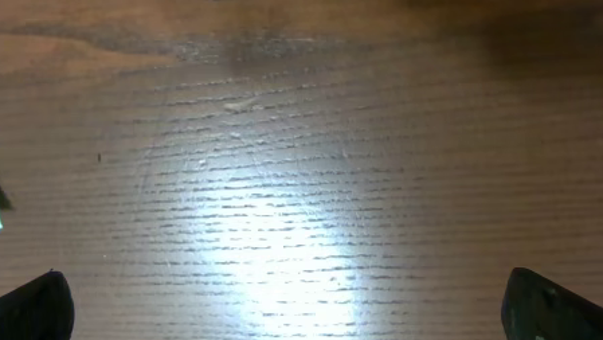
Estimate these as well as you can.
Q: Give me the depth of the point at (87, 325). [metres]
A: 0.198 metres.
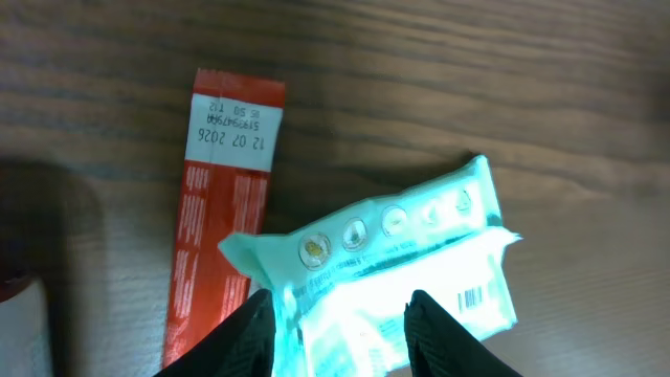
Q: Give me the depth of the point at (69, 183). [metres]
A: 0.117 metres.
